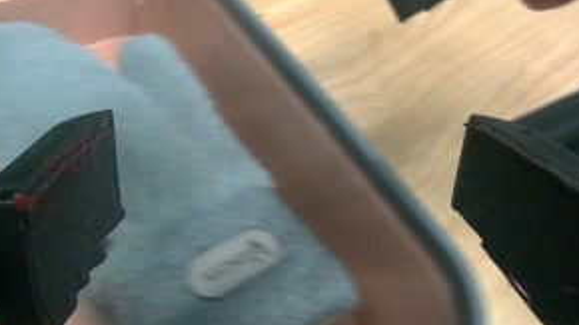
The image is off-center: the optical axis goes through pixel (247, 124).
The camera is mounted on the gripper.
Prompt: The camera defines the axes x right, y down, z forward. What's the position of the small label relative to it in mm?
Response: [-5, 50, 156]

